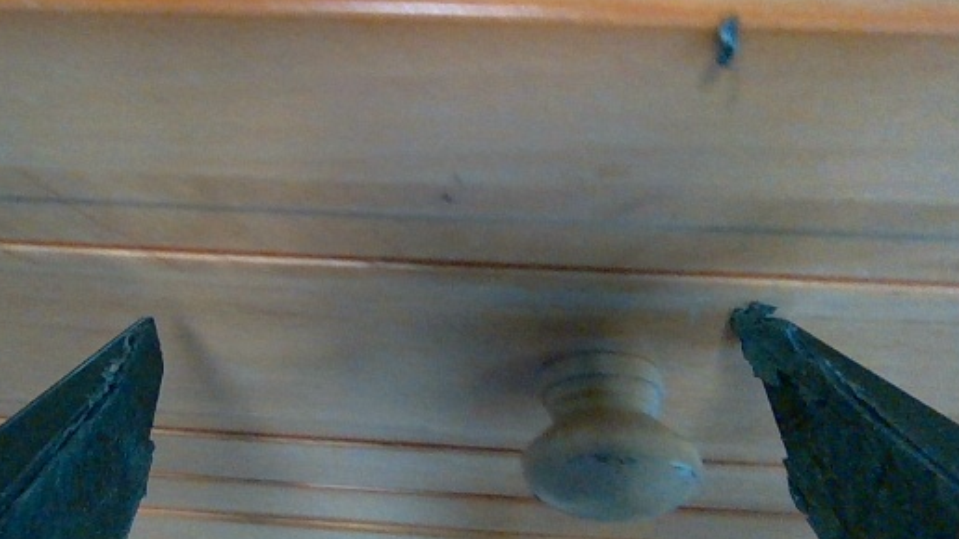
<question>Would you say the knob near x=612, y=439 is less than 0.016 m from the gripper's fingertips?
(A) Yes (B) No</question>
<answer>(B) No</answer>
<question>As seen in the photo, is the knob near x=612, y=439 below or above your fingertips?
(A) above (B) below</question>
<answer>(B) below</answer>
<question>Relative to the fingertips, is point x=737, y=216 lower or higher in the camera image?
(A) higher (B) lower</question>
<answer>(A) higher</answer>
